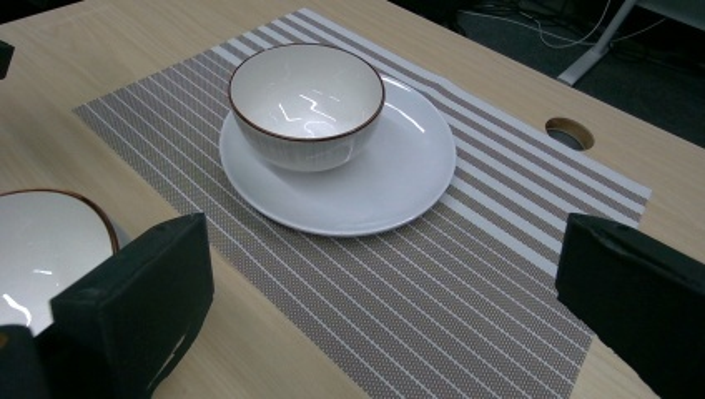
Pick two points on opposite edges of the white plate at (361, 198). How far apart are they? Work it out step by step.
Physical size ≈ 19.1 cm
Edge pixels: (237, 190), (453, 137)
Apparent size = √((453 - 237)² + (190 - 137)²) = 222 px
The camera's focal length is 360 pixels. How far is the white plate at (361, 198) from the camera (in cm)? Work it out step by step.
Distance = focal length × physical size / apparent size = 360 × 19.1 / 222 = 31.0 cm
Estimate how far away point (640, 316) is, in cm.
6.6
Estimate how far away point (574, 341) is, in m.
0.241
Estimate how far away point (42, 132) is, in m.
0.314
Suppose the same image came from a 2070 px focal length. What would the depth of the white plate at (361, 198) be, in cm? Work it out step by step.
Distance = focal length × physical size / apparent size = 2070 × 19.1 / 222 = 178.1 cm
